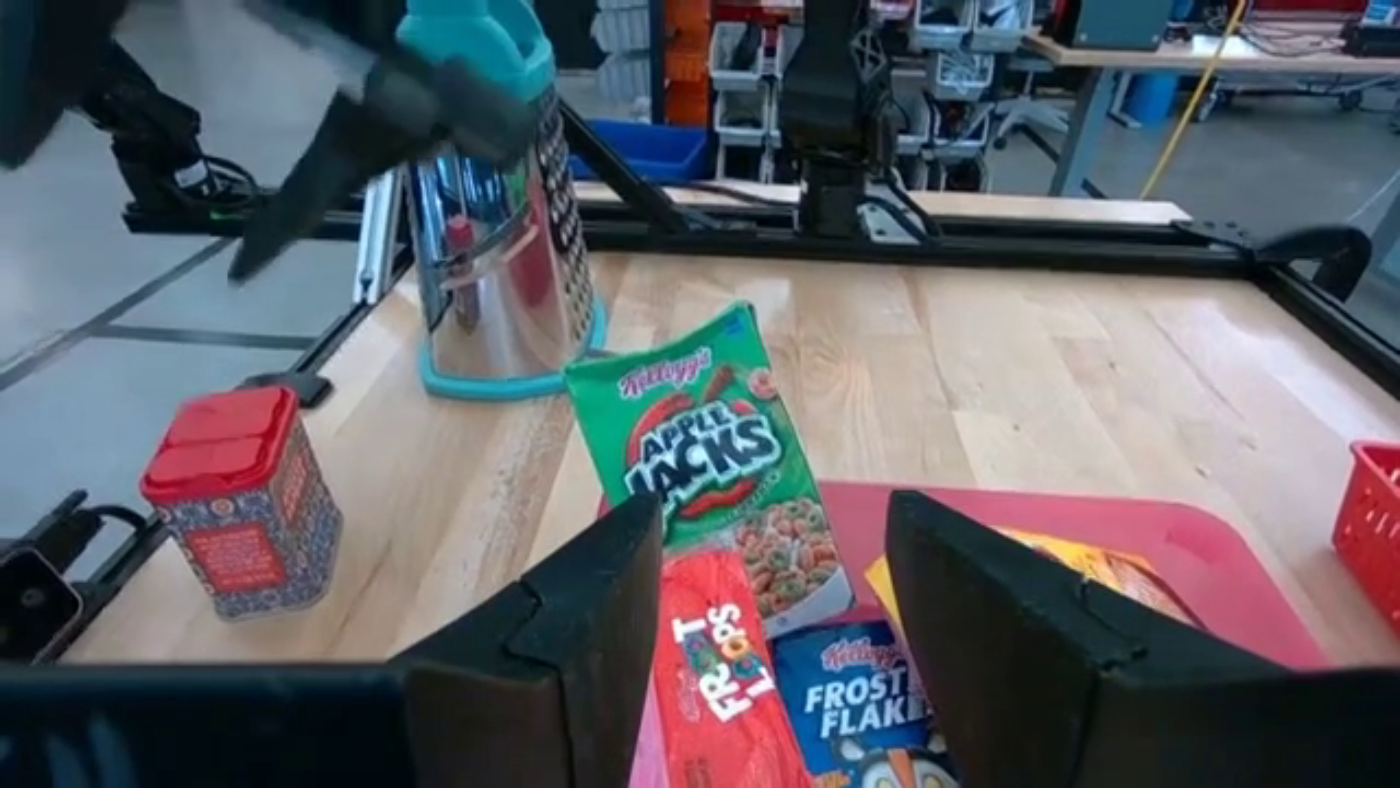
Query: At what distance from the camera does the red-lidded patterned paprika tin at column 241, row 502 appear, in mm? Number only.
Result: 279
